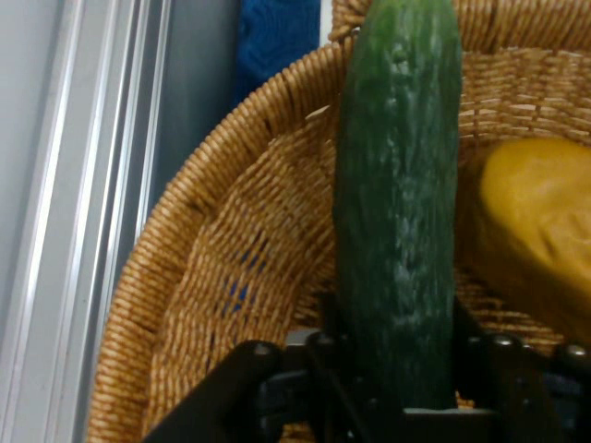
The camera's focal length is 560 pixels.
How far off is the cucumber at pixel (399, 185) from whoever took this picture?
5.2 inches
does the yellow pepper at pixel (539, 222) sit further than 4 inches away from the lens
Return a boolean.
True
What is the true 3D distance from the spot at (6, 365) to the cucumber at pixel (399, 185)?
10.8 inches
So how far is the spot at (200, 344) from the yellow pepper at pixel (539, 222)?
5.1 inches
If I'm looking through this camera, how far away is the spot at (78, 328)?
12.4 inches
